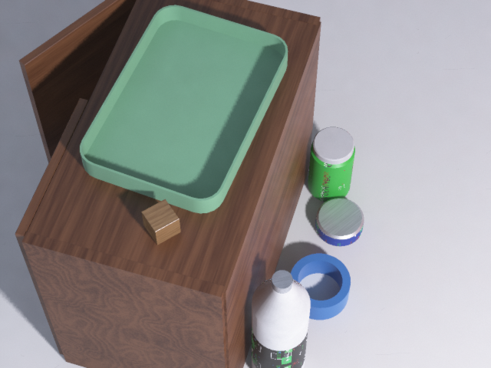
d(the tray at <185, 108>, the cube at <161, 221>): 0.2 m
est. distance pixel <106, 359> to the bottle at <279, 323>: 0.3 m
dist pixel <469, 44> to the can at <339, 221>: 0.5 m
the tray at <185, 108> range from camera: 1.6 m
